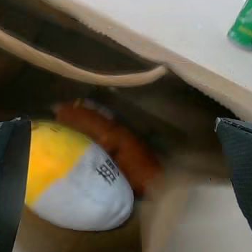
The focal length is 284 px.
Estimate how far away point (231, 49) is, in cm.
44.5
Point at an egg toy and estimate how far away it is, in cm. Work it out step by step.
Location: (70, 179)
Edges: (76, 230), (85, 136)
Size in pixels = sqrt((85 - 76)^2 + (230 - 136)^2) = 94 px
Actual size: about 6.2 cm
Distance from the camera = focal length * actual size / size in pixels = 284 * 6.2 / 94 = 18.7 cm
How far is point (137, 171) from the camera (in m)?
0.208
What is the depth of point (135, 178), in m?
0.207
